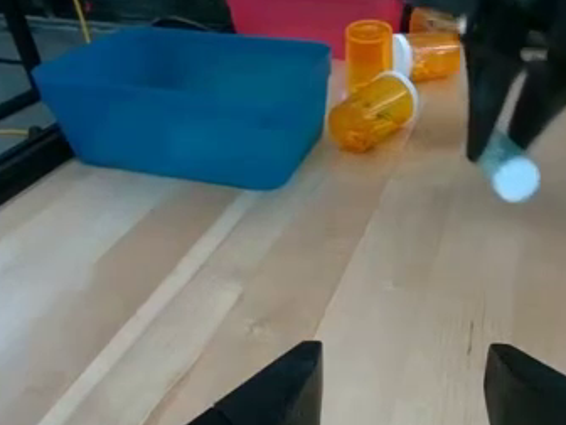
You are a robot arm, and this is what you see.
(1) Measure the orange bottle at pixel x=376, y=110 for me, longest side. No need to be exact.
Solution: Approximately 3 in.
